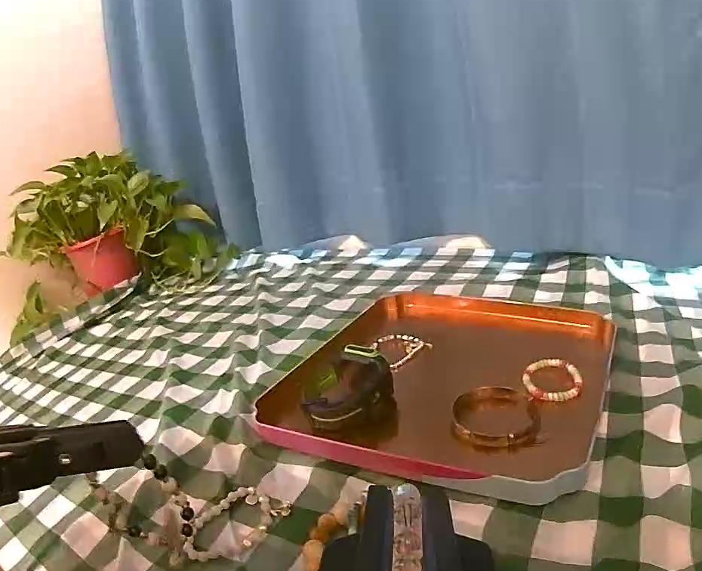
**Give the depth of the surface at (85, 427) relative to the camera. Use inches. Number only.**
7.1

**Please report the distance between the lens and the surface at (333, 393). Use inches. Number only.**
13.2

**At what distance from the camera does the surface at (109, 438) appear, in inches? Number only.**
7.1

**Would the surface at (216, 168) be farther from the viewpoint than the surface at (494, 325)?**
Yes

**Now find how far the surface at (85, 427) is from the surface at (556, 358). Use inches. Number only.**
14.1

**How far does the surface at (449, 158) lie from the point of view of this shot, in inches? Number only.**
26.1

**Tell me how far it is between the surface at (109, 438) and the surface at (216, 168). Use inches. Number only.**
27.9

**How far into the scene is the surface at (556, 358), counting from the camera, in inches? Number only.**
14.6

